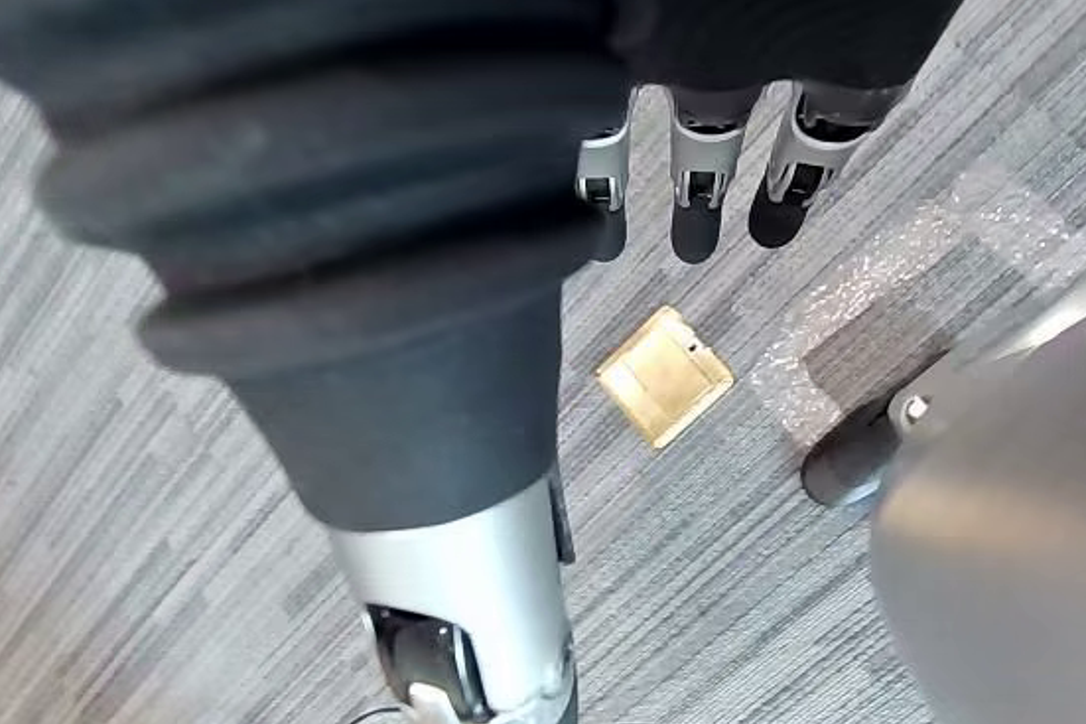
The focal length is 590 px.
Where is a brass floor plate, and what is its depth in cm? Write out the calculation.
Position in the image: (665, 373)
Edge pixels: (623, 413), (702, 342)
Apparent size = sqrt((702 - 623)**2 + (413 - 342)**2) = 106 px
Physical size ~ 11.0 cm
Distance = focal length * physical size / apparent size = 590 * 11.0 / 106 = 61.2 cm
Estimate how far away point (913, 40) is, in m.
0.07
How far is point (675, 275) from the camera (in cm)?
60.5
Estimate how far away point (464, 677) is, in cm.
6.4
